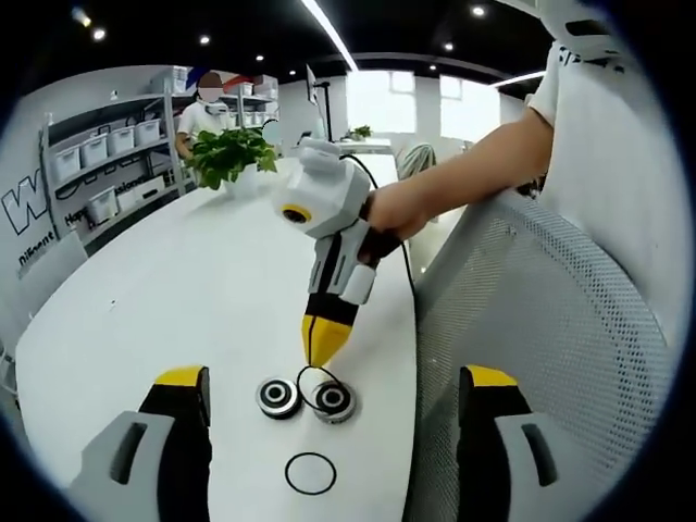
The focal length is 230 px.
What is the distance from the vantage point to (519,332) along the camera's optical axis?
15.9cm

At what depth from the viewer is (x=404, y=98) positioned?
13.677 feet

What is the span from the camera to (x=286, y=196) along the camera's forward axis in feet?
0.60

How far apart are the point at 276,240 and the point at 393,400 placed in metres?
0.40

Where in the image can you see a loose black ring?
(310, 472)

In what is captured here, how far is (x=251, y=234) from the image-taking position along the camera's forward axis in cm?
52.8

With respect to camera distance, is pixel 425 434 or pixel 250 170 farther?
pixel 250 170

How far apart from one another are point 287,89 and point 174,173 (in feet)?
12.86

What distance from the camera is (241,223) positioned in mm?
597

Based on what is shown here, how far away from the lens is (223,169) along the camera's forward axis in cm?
71.3

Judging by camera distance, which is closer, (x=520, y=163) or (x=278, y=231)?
(x=520, y=163)

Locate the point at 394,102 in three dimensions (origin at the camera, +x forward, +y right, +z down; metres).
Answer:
(4.264, 1.178, -3.801)

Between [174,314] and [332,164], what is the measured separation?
1.107ft

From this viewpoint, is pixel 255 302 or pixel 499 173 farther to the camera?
pixel 255 302

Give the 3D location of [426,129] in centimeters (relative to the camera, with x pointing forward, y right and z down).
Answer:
(450.0, 197.2, -323.5)

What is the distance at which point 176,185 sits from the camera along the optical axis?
194.2cm

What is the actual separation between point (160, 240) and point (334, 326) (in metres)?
0.70

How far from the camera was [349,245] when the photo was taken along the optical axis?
0.19m

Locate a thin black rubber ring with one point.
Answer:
(314, 383)
